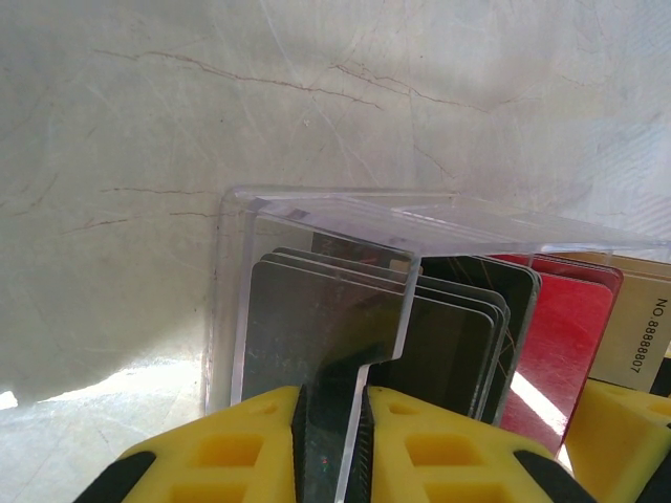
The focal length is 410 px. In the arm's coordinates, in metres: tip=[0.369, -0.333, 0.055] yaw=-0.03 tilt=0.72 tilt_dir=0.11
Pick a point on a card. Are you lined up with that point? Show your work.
Card: pixel (516, 282)
Going straight down, the gripper lands at: (333, 408)
Error right in the picture ~ 0.044 m
Error up in the picture ~ 0.023 m
Picture right, in the arm's axes = (cos(yaw), sin(yaw)) = (cos(-0.03), sin(-0.03)) = (1.000, -0.030)
Picture up, in the arm's axes = (-sin(yaw), cos(yaw)) = (0.030, 1.000)
Move = error right * picture right + error up * picture up = 0.044 * (1.000, -0.030) + 0.023 * (0.030, 1.000) = (0.045, 0.022) m
New position = tip + move = (0.369, -0.333) + (0.045, 0.022) = (0.414, -0.311) m
Distance to move = sqrt(0.045**2 + 0.022**2) = 0.050 m
Lined up (within 0.02 m)? 0.050 >= 0.02, so no
